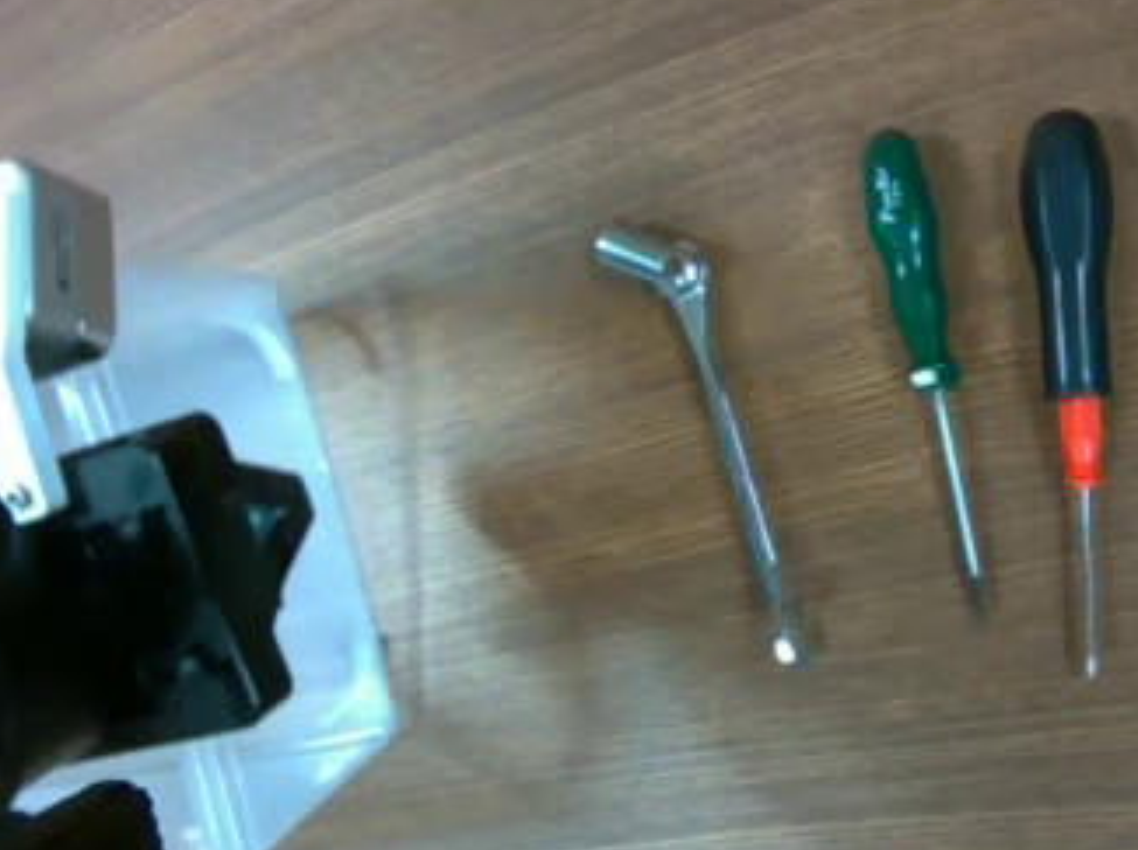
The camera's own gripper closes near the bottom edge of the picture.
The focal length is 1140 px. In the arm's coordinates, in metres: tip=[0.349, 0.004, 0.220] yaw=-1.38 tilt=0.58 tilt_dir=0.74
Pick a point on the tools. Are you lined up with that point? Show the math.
Tools: pixel (1066, 246)
Going straight down, the gripper lands at: (986, 602)
Offset right in the picture ≈ 0.022 m
Offset up in the picture ≈ 0.093 m
Picture right, in the arm's axes = (cos(yaw), sin(yaw)) = (cos(-1.38), sin(-1.38)) = (0.190, -0.982)
Picture up, in the arm's axes = (-sin(yaw), cos(yaw)) = (0.982, 0.190)
Move = offset right × picture right + offset up × picture up = 0.022 × (0.190, -0.982) + 0.093 × (0.982, 0.190) = (0.096, -0.004) m
Goal = tip + move = (0.349, 0.004) + (0.096, -0.004) = (0.445, 0.000) m
Length of the move = √(0.096² + (-0.004)²) = 0.096 m
Lined up (within 0.02 m)? 0.096 ≥ 0.02, so no
